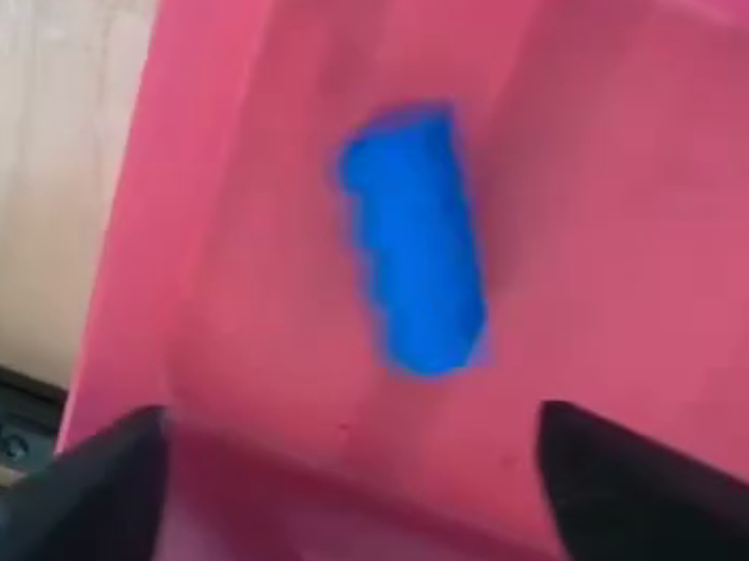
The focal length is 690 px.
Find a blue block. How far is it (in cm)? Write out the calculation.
Position in the image: (417, 244)
Edges: (359, 252), (472, 231)
Size in pixels = √((472 - 359)² + (252 - 231)²) = 115 px
Actual size ≈ 3.0 cm
Distance = focal length · actual size / size in pixels = 690 · 3.0 / 115 = 18.0 cm
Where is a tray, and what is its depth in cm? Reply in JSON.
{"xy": [668, 180], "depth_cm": 19.0}
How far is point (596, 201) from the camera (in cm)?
19.5
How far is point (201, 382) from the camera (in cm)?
23.5
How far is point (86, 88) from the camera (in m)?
0.199
